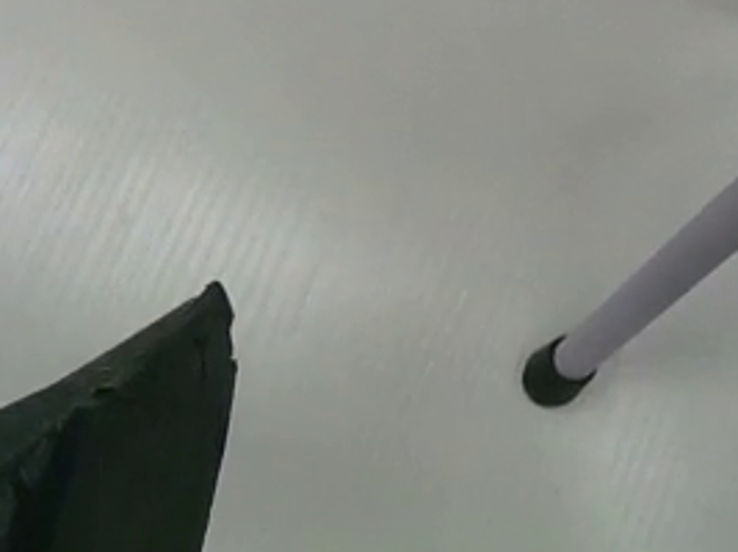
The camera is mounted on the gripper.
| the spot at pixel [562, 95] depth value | 37.3 centimetres |
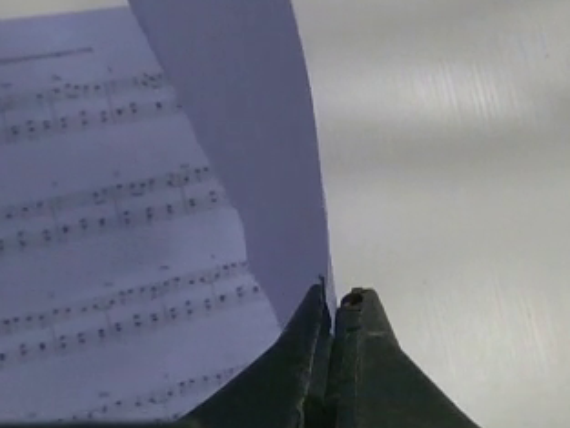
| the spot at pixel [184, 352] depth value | 37.1 centimetres |
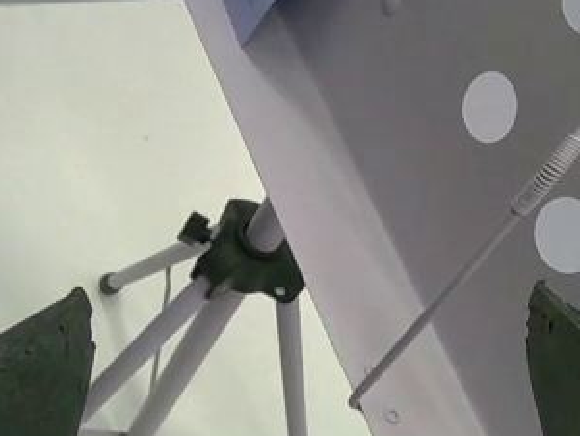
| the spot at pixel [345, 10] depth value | 25.8 centimetres |
